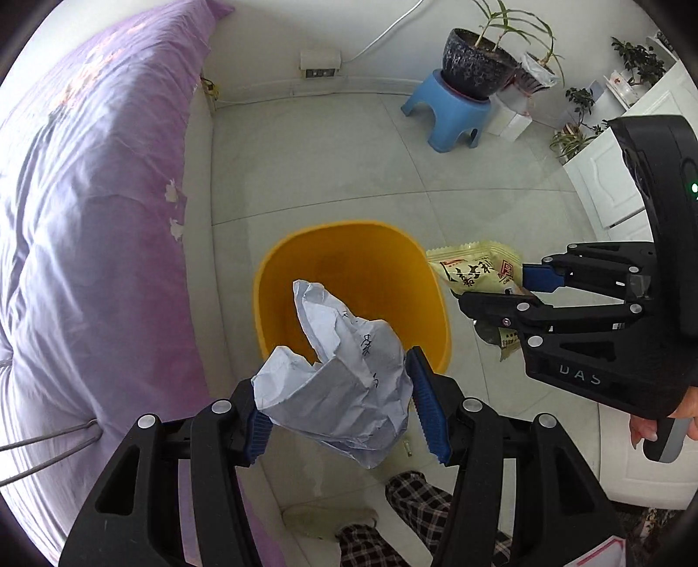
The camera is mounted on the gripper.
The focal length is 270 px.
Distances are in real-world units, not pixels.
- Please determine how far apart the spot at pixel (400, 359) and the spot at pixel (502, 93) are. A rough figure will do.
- About 1.27 meters.
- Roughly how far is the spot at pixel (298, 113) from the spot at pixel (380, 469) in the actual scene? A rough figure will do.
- About 1.14 meters.
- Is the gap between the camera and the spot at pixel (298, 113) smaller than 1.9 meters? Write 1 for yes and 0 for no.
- 1
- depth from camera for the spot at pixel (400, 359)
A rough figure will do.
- About 0.10 meters.
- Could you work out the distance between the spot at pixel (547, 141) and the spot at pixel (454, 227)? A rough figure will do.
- About 1.14 meters.
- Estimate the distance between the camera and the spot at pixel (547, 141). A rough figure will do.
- About 1.08 meters.
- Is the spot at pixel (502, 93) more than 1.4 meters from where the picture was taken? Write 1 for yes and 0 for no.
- 0
